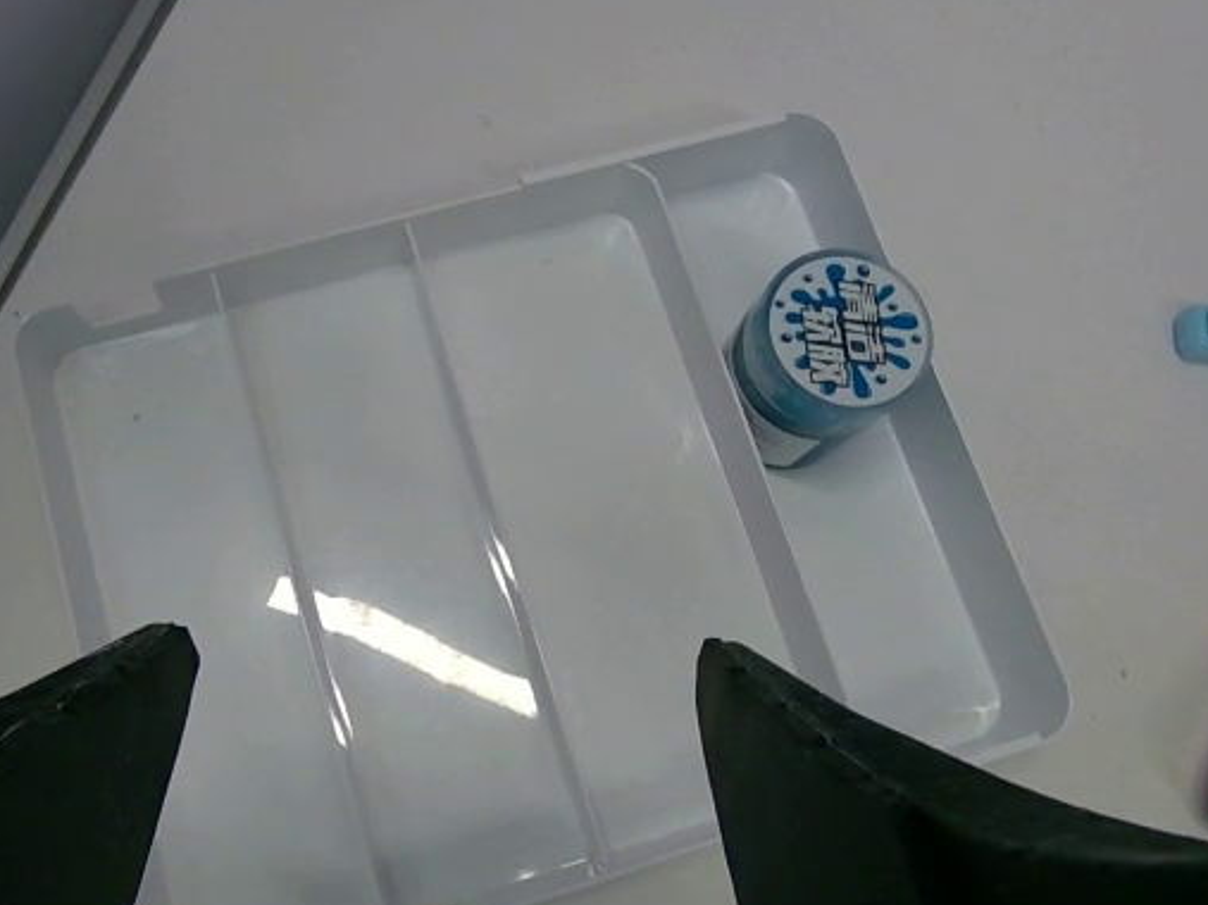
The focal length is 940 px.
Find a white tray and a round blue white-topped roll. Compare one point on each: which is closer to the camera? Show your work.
White tray: at (446, 498), depth: about 38.5 cm
Round blue white-topped roll: at (835, 344), depth: about 33.2 cm
Depths: 33.2 < 38.5
Closer: round blue white-topped roll
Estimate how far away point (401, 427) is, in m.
0.390
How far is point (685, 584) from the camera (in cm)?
38.2
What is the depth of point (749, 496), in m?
0.379
